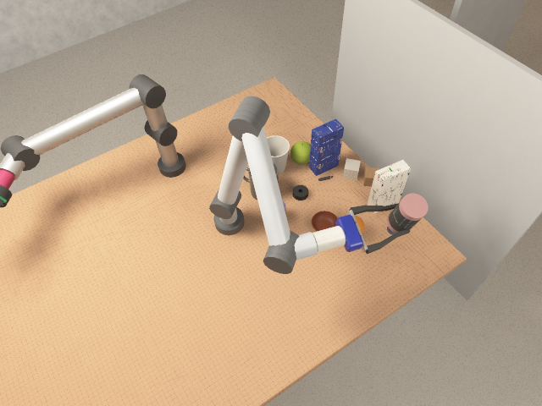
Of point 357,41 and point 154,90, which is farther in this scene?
point 357,41

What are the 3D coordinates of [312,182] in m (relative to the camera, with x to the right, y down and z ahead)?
(0.131, -0.066, 1.396)

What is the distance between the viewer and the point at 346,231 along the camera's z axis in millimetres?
964

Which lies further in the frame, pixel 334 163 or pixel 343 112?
pixel 343 112

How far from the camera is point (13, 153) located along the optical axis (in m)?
1.11

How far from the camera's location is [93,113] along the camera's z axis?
1147mm

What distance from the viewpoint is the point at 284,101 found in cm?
162.4

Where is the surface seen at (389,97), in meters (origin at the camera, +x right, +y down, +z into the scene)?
(0.460, -0.411, 1.703)

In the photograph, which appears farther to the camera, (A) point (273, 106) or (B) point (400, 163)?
(A) point (273, 106)

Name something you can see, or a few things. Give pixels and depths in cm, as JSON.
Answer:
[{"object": "gear", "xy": [300, 192], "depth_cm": 137.0}, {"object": "box", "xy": [389, 184], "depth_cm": 122.0}, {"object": "bowl", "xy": [323, 220], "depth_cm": 130.5}, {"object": "block", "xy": [351, 169], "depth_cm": 136.4}]

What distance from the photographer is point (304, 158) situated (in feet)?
4.57

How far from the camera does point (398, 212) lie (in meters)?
0.96

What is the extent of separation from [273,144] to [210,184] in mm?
242

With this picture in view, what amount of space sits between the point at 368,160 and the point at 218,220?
3.292ft

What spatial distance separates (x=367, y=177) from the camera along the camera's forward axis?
1346 millimetres

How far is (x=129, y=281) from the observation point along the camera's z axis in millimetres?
1210

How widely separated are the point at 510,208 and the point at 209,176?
1.00 metres

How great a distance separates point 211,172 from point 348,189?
0.45m
